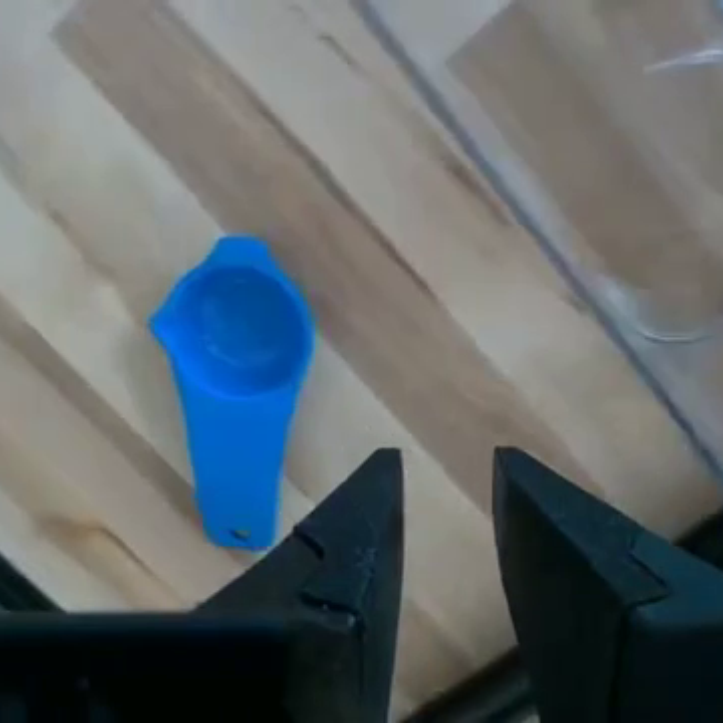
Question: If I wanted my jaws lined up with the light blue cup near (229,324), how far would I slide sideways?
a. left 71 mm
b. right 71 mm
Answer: a

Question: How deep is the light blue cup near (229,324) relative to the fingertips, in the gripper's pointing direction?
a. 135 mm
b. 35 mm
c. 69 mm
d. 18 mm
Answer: a

